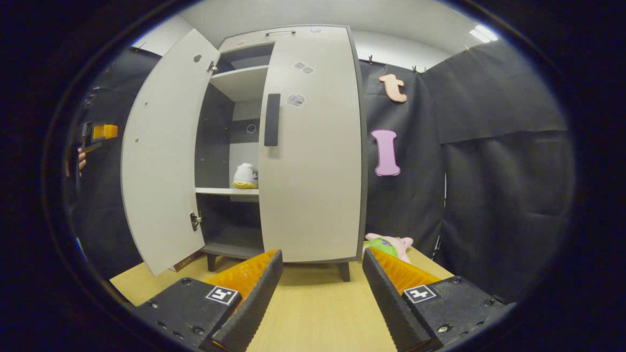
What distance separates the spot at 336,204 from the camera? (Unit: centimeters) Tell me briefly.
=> Depth: 40 cm.
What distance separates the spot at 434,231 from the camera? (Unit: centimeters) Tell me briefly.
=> Depth: 90 cm.
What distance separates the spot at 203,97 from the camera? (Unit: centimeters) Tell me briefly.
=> Depth: 42 cm.
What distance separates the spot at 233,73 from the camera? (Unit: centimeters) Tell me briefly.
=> Depth: 43 cm.
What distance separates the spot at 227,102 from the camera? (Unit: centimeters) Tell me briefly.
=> Depth: 62 cm.
